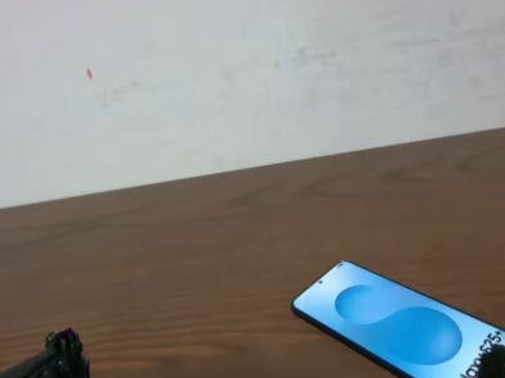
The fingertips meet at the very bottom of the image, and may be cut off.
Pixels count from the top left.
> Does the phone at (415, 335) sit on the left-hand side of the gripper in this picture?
no
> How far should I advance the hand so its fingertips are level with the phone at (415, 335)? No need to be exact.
16 centimetres
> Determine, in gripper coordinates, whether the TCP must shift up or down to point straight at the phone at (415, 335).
down
